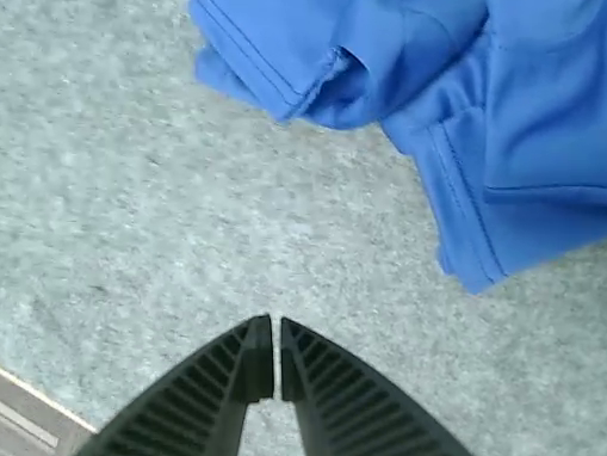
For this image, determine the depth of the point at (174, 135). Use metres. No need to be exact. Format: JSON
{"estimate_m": 0.30}
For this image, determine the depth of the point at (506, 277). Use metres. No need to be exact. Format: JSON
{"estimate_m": 0.25}
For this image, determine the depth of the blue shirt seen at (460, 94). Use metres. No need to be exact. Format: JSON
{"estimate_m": 0.24}
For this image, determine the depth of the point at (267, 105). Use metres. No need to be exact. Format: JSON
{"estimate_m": 0.27}
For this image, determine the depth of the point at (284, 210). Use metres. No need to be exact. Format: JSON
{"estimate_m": 0.28}
